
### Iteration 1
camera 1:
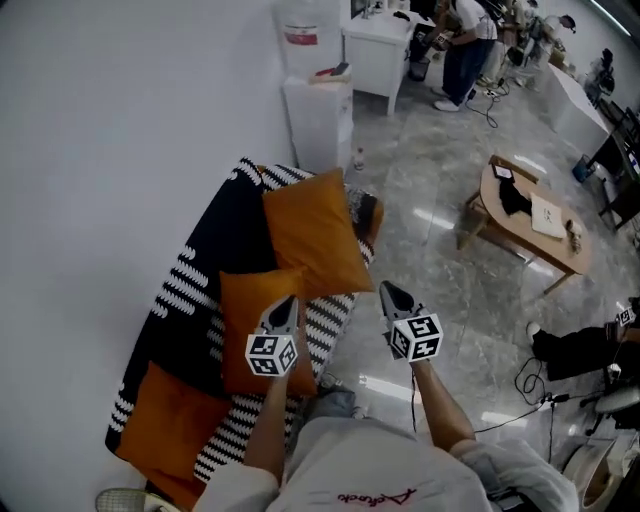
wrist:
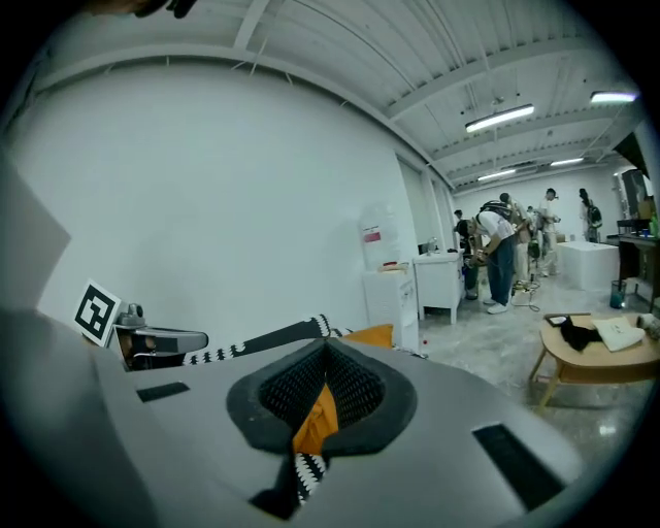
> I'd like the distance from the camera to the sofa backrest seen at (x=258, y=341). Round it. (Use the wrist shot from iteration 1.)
68 centimeters.
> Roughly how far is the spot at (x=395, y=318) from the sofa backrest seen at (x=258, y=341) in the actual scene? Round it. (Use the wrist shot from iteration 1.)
86 centimeters.

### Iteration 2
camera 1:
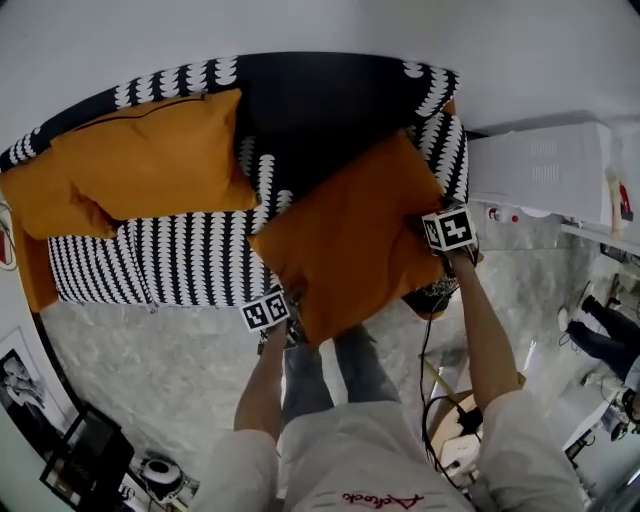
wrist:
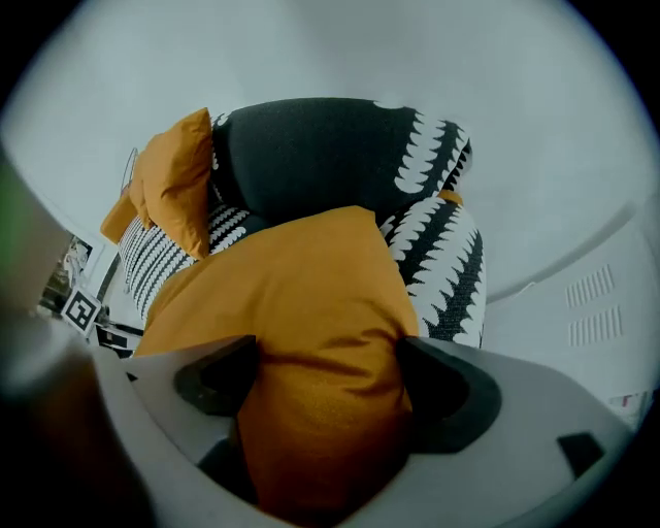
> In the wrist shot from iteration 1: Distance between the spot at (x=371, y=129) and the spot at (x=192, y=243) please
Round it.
227 centimeters.
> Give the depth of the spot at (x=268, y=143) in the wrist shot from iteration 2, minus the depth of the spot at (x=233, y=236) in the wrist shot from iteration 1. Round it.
-45 centimeters.
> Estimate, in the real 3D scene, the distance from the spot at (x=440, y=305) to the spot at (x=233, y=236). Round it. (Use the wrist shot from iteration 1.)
208 centimeters.
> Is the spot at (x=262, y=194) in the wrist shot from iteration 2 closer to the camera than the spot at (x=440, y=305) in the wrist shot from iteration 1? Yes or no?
Yes.
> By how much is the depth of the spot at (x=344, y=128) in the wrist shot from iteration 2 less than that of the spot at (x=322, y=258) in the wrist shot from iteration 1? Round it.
81 centimeters.
